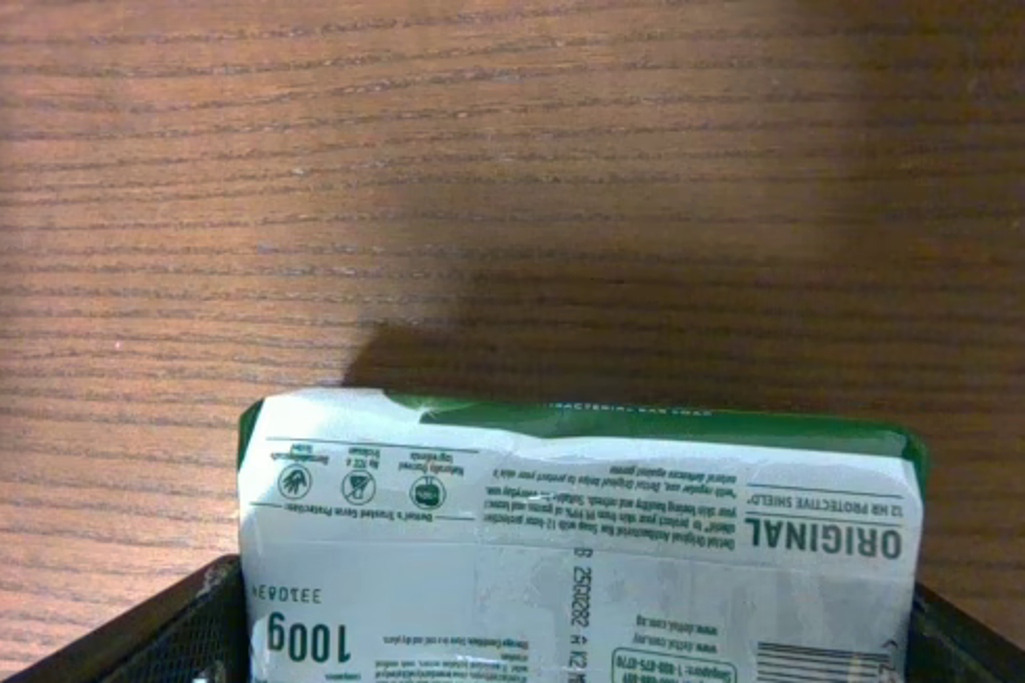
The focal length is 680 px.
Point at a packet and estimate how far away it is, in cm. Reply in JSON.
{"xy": [568, 577], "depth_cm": 8.6}
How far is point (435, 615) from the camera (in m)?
0.09
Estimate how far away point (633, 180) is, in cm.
11.0
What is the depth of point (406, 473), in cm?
8.8
